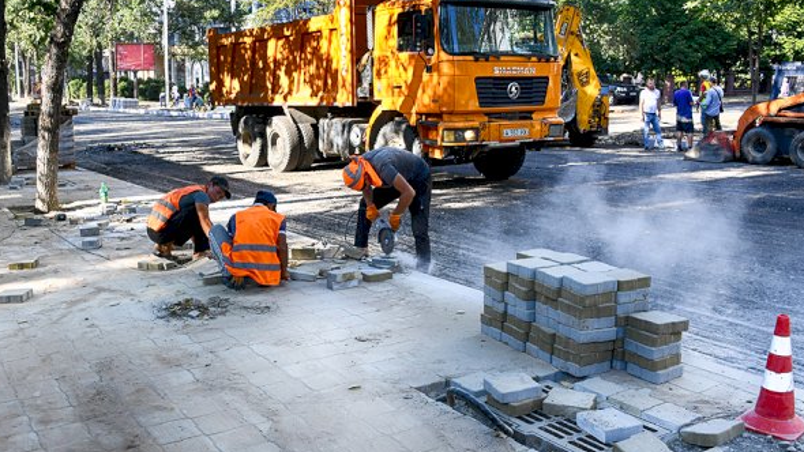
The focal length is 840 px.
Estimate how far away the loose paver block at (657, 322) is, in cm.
530.9
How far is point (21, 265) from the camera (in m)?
8.633
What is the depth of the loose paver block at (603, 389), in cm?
516.4
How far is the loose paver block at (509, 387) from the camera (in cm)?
491.0
